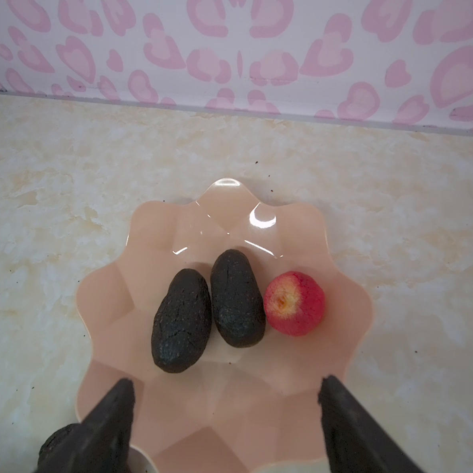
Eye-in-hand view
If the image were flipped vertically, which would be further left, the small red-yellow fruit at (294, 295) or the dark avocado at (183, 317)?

the dark avocado

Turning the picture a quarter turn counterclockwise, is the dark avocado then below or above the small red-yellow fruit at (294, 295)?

below

